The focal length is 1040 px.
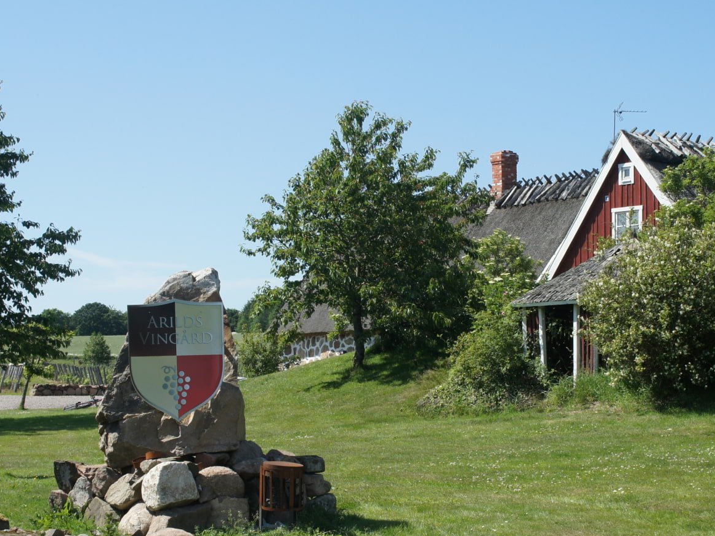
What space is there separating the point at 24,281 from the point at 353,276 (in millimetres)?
9938

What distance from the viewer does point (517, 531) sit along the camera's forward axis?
923 centimetres

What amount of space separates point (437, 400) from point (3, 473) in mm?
14830

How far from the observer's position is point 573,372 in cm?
2684

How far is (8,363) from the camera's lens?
102ft

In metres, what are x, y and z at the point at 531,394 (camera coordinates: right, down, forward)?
(4.38, 3.20, 25.80)

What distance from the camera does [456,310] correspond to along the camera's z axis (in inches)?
1319

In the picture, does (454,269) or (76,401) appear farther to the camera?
(76,401)

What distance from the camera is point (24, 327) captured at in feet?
102

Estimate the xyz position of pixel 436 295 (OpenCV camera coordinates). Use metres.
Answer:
(2.58, 0.91, 33.46)

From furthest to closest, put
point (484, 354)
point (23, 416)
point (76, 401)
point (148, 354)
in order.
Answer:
point (76, 401) → point (23, 416) → point (484, 354) → point (148, 354)

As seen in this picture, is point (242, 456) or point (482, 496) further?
point (482, 496)

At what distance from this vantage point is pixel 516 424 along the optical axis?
2177cm

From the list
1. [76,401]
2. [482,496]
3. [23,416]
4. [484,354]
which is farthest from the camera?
[76,401]

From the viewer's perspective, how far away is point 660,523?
972 centimetres

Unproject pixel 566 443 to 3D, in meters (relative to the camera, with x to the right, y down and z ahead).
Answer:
(3.60, 3.01, 17.50)

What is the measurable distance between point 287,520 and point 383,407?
19.5 m

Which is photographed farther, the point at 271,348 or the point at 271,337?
the point at 271,348

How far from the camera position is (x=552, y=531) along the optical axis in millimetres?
9242

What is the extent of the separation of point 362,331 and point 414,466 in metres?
19.5

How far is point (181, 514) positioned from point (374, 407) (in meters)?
20.1

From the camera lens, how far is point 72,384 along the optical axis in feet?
159

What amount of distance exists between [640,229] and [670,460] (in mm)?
14484
